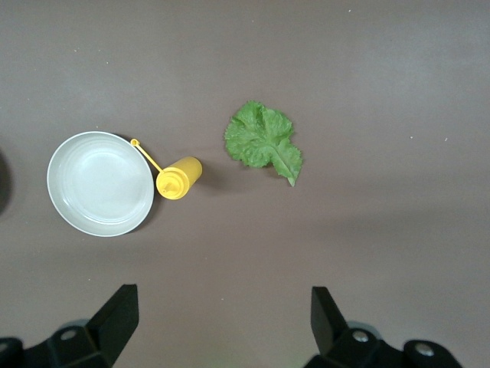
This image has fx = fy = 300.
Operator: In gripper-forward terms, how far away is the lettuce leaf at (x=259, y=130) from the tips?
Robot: 38.4 centimetres
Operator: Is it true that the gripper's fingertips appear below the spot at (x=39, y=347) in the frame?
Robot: no
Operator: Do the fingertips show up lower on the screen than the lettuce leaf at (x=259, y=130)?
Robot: yes
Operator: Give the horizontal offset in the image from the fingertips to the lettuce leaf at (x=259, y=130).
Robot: right 3.6 centimetres
